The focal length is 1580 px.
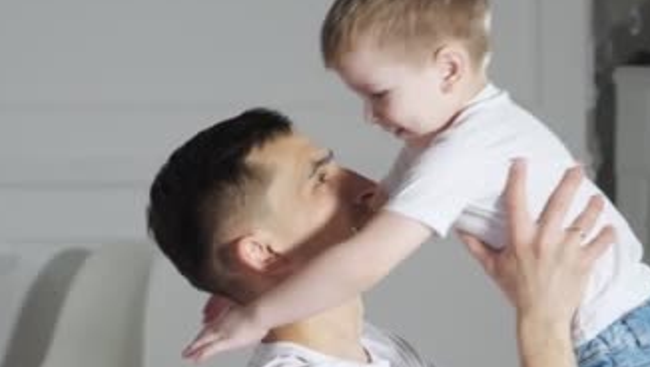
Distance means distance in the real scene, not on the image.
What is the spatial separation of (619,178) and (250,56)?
3.54ft

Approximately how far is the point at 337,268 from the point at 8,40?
8.17 ft

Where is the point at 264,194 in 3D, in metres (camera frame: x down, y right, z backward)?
(0.01, -0.05, -1.41)

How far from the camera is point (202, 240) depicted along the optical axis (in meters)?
1.44

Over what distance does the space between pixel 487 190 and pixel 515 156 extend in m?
0.05

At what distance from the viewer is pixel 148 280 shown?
11.9 feet

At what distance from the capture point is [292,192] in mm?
1423

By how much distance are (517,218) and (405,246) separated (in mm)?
108

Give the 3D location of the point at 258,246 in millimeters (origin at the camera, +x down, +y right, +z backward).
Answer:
(57, -60, -1430)

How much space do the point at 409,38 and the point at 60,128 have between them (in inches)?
91.8

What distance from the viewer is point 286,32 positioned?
368 centimetres

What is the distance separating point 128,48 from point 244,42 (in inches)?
10.8

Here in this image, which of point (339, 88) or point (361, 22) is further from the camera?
point (339, 88)

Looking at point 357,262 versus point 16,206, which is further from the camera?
point 16,206

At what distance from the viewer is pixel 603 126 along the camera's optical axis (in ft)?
14.2

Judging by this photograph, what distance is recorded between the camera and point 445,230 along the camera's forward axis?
1498 millimetres

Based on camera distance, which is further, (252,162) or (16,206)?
(16,206)

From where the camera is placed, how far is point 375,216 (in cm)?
149

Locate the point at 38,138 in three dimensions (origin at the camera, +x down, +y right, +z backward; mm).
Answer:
(-105, -672, -3750)

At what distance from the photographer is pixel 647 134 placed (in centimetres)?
411

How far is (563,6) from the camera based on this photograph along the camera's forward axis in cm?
360
